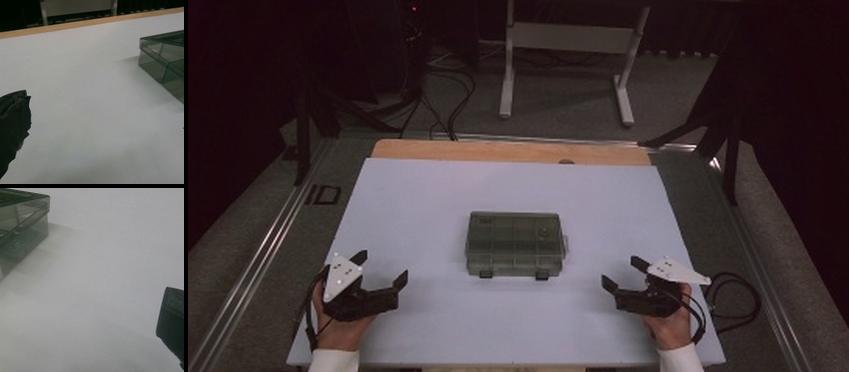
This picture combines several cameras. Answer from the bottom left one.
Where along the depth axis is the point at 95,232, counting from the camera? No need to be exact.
About 0.27 m.
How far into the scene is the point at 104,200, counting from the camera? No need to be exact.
I'd say 0.33 m.
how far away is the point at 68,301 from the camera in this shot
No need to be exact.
I'd estimate 0.19 m.
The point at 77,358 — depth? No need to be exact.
Somewhere near 0.16 m.
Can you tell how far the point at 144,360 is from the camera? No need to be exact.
The camera is 0.16 m from the point at 144,360.
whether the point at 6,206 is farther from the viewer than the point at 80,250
No.
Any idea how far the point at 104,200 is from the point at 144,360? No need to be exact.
0.24 m or so.
